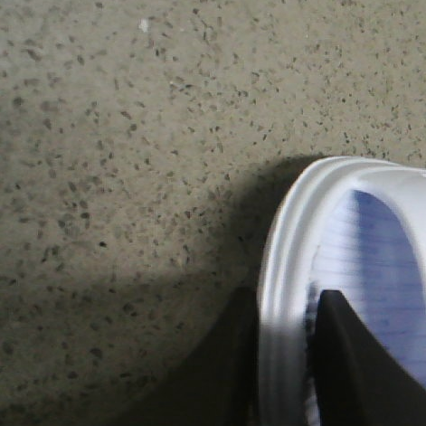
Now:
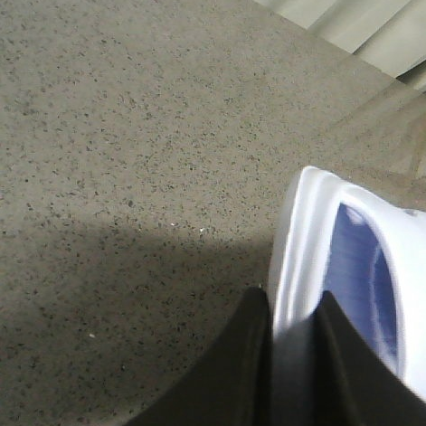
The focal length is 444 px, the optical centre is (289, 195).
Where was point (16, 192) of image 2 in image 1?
[334, 115]
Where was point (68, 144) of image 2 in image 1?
[383, 53]
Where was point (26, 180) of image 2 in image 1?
[343, 100]
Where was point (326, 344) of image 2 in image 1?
on the gripper
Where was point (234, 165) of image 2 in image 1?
out of view
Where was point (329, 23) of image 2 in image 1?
out of view
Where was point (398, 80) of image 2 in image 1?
out of view
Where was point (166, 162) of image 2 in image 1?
out of view
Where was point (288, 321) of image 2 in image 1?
moved
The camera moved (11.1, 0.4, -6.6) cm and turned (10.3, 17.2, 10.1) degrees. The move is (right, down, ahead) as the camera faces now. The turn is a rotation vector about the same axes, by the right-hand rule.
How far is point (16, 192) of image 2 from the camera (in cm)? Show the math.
In image 1: (334, 115)
Lens distortion: small
Corrected for the turn = (334, 115) rotated by (-10.3, -17.2, -10.1) degrees = (192, 200)
Disparity in x = 192 - 16 = 176 px
Pixels from centre = 192 - 289 = -97 px
Depth = (focal length · move right - pixels from centre · move ahead) / disparity = (444 · 11.1 - (-97) · (-6.6)) / 176 = (4928.4 - 640.2) / 176 = 4288.2 / 176 = 24.4 cm
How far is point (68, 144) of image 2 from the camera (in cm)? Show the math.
In image 1: (383, 53)
Lens distortion: small
Corrected for the turn = (383, 53) rotated by (-10.3, -17.2, -10.1) degrees = (229, 136)
Disparity in x = 229 - 68 = 161 px
Pixels from centre = 229 - 289 = -60 px
Depth = (focal length · move right - pixels from centre · move ahead) / disparity = (444 · 11.1 - (-60) · (-6.6)) / 161 = (4928.4 - 396) / 161 = 4532.4 / 161 = 28.2 cm
